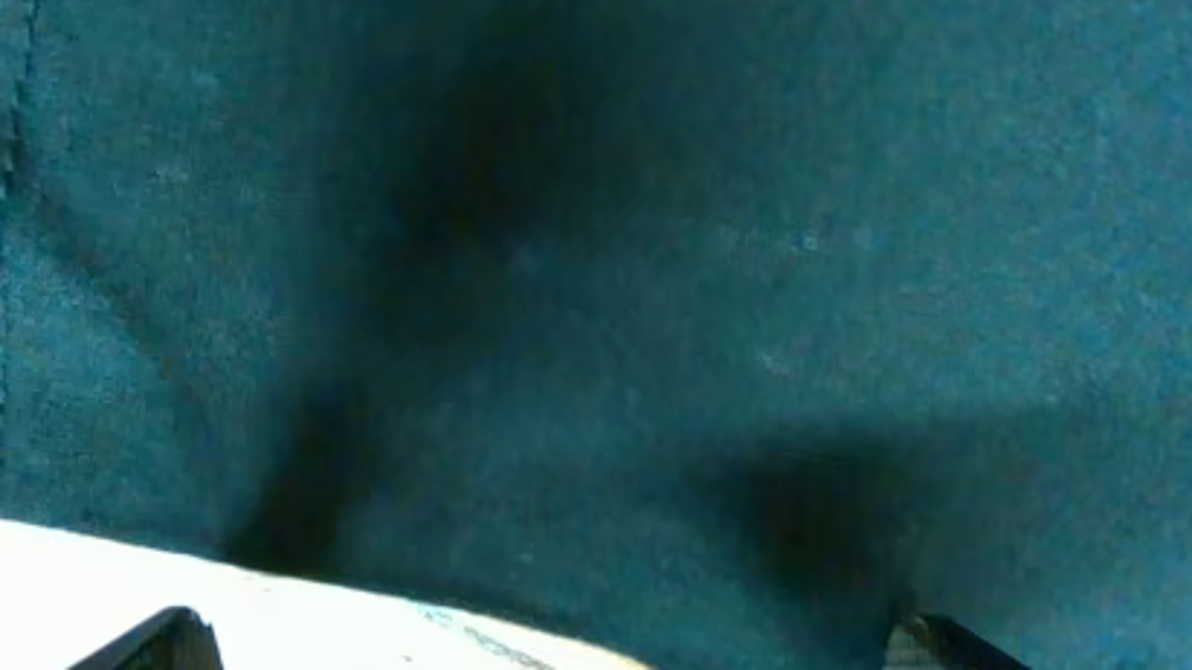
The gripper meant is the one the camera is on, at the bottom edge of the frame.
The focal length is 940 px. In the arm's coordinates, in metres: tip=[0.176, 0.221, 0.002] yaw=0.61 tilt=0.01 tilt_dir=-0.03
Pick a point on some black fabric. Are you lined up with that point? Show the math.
Black fabric: at (683, 230)
Going straight down, the gripper lands at: (545, 603)
Offset right in the image ≈ 0.012 m
Offset up in the image ≈ 0.043 m
Image right, in the arm's axes = (cos(yaw), sin(yaw)) = (cos(0.61), sin(0.61)) = (0.820, 0.573)
Image up, in the arm's axes = (-sin(yaw), cos(yaw)) = (-0.573, 0.820)
Move = offset right · image right + offset up · image up = 0.012 · (0.820, 0.573) + 0.043 · (-0.573, 0.820) = (-0.015, 0.042) m
Target = tip + move = (0.176, 0.221) + (-0.015, 0.042) = (0.161, 0.263) m
Distance to move = √((-0.015)² + 0.042²) = 0.045 m
Lined up (within 0.02 m)? 0.045 ≥ 0.02, so no
